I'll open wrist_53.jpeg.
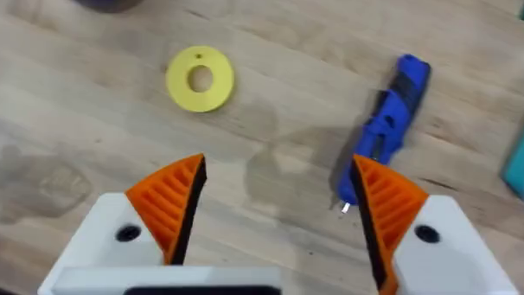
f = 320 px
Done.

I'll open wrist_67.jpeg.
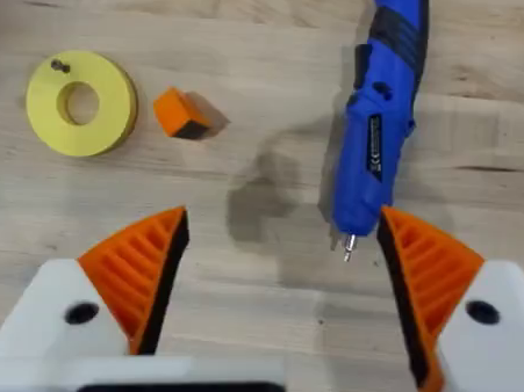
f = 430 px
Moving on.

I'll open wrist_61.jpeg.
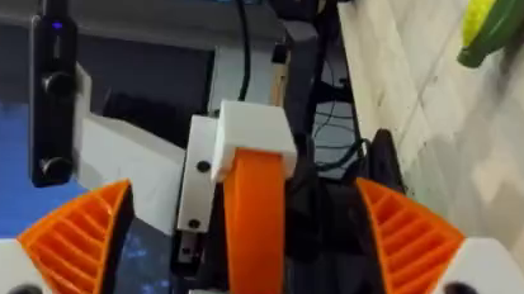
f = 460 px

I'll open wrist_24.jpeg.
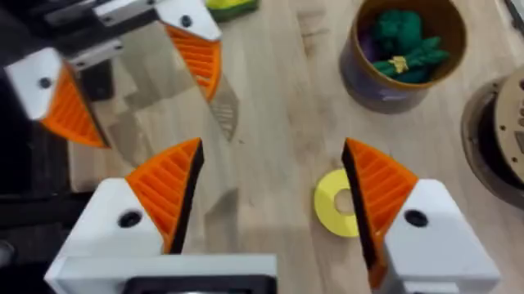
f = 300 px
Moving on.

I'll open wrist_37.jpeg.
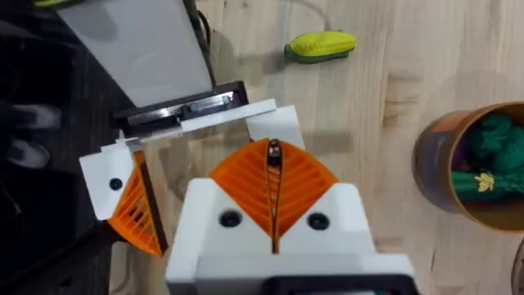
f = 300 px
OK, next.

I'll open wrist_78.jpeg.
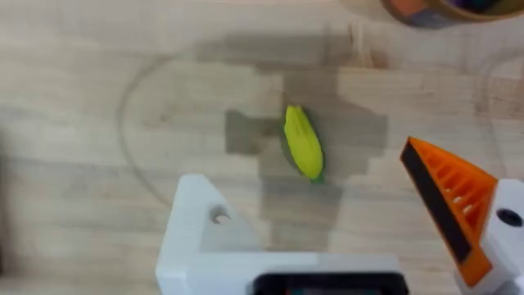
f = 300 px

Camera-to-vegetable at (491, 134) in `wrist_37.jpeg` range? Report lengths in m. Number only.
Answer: 0.341
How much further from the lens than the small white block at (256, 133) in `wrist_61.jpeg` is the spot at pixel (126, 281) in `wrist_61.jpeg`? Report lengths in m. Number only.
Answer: 1.927
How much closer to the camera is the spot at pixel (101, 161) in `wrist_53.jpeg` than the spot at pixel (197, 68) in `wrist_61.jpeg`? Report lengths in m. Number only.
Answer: 2.439
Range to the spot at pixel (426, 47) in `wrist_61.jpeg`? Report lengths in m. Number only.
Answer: 0.430
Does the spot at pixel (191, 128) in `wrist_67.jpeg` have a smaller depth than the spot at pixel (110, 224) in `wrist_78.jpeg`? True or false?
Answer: true
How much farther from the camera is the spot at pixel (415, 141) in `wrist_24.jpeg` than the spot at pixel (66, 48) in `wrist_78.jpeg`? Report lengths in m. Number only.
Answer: 0.100
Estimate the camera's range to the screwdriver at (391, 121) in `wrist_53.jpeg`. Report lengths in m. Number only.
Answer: 0.396
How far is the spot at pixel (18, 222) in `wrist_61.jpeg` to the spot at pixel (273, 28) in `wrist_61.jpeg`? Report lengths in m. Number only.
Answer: 1.800
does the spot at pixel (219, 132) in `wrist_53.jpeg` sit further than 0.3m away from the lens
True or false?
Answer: true
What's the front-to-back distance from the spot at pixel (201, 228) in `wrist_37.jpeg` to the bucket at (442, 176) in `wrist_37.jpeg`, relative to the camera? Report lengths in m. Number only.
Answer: 0.198
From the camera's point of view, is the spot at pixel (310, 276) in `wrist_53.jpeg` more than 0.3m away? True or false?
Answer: true
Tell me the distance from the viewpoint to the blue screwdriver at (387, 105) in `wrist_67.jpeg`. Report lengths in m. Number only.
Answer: 0.324
